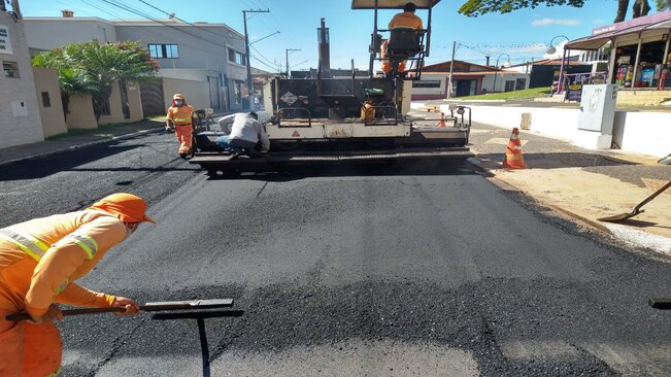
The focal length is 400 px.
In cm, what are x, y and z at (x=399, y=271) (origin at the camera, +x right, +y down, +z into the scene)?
(61, 79, 380)

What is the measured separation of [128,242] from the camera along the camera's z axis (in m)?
4.66

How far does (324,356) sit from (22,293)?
1.73 meters

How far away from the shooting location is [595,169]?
7914mm

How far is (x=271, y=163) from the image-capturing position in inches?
295

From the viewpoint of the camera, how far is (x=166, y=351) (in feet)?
8.94

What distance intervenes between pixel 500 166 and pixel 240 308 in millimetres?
7214

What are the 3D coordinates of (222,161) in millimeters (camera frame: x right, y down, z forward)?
(-2122, -511, 7461)

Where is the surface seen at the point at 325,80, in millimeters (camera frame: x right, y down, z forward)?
(-228, -2383, 8820)

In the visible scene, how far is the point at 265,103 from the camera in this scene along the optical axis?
392 inches

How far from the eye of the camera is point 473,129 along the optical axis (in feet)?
54.5

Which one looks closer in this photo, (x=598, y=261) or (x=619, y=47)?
(x=598, y=261)

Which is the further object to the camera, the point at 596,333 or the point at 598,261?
the point at 598,261

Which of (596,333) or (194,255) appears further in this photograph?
(194,255)

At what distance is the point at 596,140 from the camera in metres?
10.1

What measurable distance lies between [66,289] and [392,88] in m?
7.65

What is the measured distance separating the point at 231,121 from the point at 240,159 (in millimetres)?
1194

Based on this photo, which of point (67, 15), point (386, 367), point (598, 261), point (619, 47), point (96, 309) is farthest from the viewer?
point (67, 15)

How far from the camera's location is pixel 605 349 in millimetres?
2682

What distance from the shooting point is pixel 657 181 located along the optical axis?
6.82m

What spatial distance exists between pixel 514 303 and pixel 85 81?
1956 centimetres

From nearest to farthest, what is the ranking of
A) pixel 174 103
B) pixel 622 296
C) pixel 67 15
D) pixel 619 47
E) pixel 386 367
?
pixel 386 367
pixel 622 296
pixel 174 103
pixel 619 47
pixel 67 15

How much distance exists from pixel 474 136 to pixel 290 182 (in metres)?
8.91
